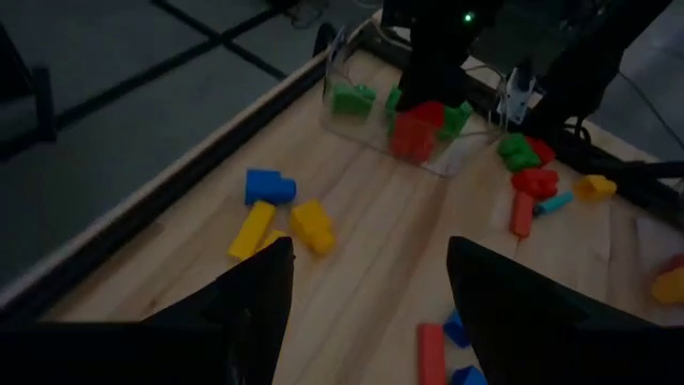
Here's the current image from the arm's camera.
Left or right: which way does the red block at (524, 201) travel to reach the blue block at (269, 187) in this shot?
left
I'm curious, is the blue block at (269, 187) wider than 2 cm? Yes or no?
Yes
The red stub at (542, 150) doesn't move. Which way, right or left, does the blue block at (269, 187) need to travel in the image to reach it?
right
